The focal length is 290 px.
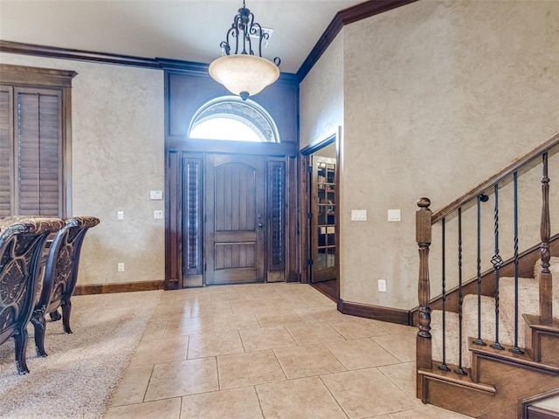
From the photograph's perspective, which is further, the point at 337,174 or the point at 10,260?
the point at 337,174

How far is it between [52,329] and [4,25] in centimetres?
363

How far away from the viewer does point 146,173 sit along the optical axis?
432cm

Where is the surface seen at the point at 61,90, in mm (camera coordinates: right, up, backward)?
(-3015, 1649, -4074)

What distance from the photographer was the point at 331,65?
363 cm

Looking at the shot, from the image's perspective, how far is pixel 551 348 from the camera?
1.50 metres

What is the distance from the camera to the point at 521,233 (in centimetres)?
258

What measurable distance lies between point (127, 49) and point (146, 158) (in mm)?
1494

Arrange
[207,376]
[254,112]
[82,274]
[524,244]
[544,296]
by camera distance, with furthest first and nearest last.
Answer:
[254,112] → [82,274] → [524,244] → [207,376] → [544,296]

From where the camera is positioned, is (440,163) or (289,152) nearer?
(440,163)

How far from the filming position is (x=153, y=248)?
4.34 m

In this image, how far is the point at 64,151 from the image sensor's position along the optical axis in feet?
13.3

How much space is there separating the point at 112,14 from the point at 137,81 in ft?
3.34

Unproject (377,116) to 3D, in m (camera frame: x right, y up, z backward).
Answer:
(1.05, 1.00, -3.16)

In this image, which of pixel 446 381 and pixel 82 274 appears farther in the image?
pixel 82 274

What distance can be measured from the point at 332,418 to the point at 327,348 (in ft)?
2.76

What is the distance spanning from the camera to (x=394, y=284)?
3.08 meters

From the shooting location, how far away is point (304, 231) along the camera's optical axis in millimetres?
4719

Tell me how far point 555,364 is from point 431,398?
0.66 meters

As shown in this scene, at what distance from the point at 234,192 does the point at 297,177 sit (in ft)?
3.44

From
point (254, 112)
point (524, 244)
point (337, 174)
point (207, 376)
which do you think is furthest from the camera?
point (254, 112)

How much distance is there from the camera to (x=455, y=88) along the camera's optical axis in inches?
110

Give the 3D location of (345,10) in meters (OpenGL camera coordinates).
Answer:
(0.72, 2.18, -3.22)
